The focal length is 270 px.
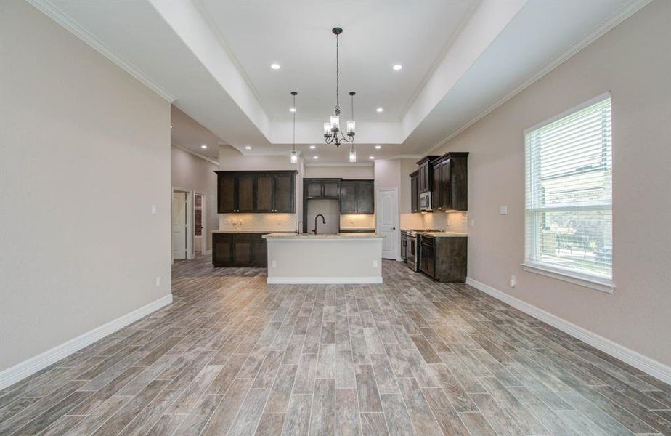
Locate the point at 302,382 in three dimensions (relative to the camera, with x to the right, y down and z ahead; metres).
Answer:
(-0.26, 1.29, 2.12)

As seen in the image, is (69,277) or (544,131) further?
(544,131)

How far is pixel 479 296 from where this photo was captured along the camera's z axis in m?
4.43

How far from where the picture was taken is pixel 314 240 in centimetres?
523

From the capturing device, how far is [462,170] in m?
5.32

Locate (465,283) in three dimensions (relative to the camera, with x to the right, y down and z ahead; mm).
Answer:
(2528, 1275, 5258)

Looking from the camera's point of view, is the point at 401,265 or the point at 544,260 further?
the point at 401,265

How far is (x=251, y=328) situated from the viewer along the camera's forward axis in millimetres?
3182

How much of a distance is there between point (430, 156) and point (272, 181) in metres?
4.05

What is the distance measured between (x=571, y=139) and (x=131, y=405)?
15.7ft

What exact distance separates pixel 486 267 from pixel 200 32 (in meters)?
5.33

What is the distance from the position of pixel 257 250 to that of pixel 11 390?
5.03 meters

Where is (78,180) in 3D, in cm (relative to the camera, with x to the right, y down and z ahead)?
(-254, -37, 268)

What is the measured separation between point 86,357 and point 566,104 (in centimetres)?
558

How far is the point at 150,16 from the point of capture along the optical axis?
246 centimetres

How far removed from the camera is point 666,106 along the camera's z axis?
217 centimetres

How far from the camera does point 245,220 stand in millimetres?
7539

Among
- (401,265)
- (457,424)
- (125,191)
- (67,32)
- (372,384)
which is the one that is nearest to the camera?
(457,424)

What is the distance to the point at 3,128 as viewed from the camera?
2.07m

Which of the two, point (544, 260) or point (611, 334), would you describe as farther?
point (544, 260)

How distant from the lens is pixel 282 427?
1.66m

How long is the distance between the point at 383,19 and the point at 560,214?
3.15m

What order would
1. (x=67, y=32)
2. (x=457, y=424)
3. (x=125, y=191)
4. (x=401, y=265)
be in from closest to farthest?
(x=457, y=424) < (x=67, y=32) < (x=125, y=191) < (x=401, y=265)
